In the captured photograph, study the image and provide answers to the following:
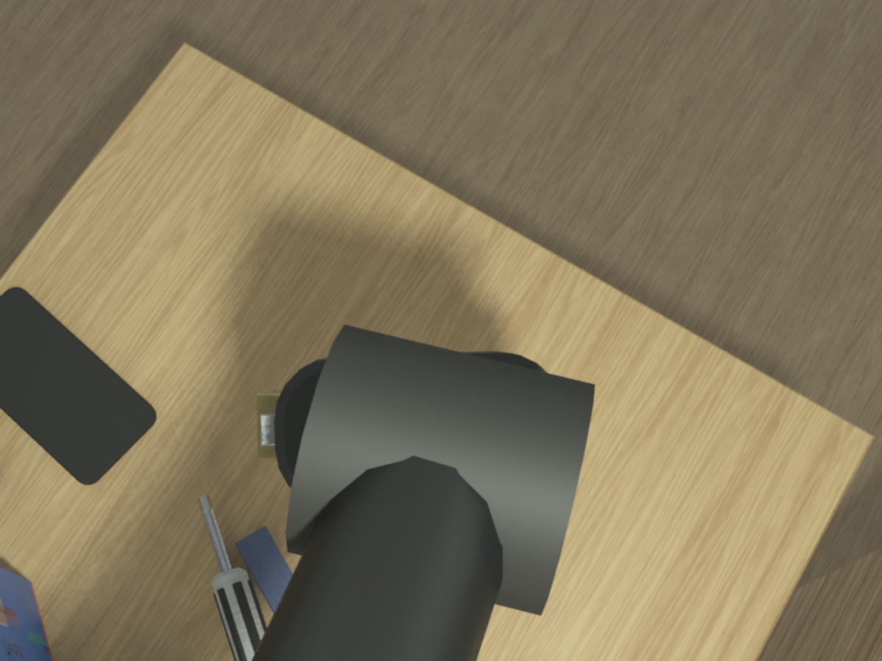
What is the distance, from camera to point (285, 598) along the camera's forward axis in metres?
0.309

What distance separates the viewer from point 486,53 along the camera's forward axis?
2103mm

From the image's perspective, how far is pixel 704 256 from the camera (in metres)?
1.999

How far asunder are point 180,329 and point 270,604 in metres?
0.210

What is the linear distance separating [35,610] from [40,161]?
1.284m

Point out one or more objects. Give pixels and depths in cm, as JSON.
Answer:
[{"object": "phone", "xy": [65, 391], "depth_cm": 93.0}]

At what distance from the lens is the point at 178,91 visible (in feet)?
3.329

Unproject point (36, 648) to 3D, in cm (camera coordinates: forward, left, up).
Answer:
(84.7, 25.7, -20.3)

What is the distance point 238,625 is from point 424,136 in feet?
4.240

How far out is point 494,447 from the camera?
0.332m

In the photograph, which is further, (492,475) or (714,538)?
(714,538)

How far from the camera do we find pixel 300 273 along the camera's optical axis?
969 millimetres

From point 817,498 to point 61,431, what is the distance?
0.525 metres

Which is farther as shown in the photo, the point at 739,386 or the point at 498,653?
the point at 739,386

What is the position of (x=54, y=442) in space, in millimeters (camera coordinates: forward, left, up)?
(919, 267, -77)

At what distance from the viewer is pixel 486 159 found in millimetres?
2045

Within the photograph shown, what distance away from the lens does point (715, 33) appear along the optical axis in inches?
83.45
